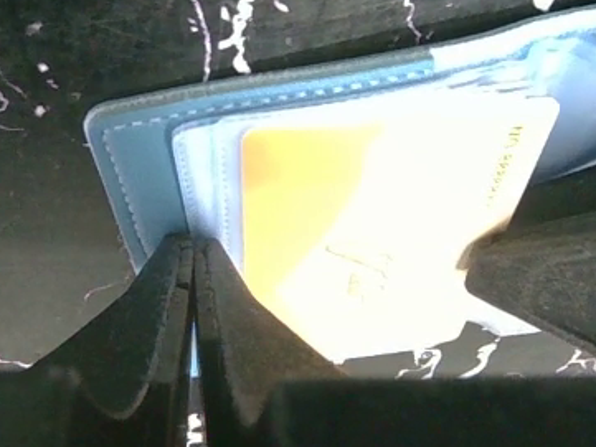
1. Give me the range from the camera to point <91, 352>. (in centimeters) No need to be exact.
About 8 centimeters.
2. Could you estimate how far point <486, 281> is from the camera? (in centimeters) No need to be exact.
About 16 centimeters.
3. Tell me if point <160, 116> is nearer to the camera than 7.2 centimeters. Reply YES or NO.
NO.
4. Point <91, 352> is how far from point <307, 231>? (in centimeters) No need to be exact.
About 7 centimeters.
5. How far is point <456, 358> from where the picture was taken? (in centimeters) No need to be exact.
About 25 centimeters.
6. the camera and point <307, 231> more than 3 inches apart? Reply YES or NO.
YES.
